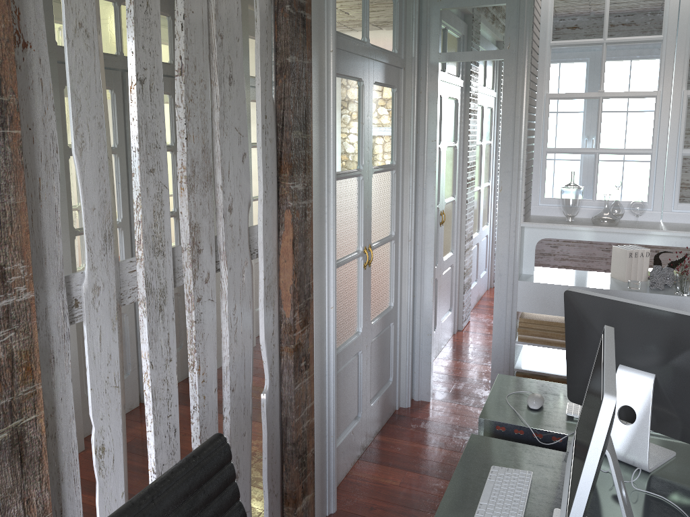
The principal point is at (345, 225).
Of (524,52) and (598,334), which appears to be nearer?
(598,334)

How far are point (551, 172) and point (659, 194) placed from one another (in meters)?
0.61

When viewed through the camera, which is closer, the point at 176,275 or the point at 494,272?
the point at 176,275

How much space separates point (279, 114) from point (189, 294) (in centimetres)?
77

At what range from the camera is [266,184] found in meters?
2.13

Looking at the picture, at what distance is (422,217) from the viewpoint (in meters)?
3.68

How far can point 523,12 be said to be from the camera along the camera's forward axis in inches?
129

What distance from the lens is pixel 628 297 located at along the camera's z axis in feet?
10.8

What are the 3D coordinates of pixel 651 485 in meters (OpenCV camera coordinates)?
(0.87, 0.74, 1.69)

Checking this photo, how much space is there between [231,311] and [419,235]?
1.93 meters

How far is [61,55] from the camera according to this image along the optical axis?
10.1 ft

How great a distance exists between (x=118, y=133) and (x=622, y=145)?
2.96 m

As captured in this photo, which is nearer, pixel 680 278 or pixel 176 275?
pixel 176 275

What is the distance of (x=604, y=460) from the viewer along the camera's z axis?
182cm

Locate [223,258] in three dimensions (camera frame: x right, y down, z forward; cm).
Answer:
(-39, 11, 192)

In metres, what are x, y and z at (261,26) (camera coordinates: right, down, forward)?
(-0.29, -0.68, 2.03)

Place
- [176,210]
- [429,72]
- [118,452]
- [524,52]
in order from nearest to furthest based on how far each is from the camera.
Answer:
[118,452], [524,52], [429,72], [176,210]

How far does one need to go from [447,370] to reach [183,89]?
327 centimetres

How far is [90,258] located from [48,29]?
1.99m

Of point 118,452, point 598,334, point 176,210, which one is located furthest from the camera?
point 176,210

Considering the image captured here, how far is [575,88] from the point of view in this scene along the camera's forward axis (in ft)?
11.7

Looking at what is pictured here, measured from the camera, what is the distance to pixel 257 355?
4643mm

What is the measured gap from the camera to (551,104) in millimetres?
3646
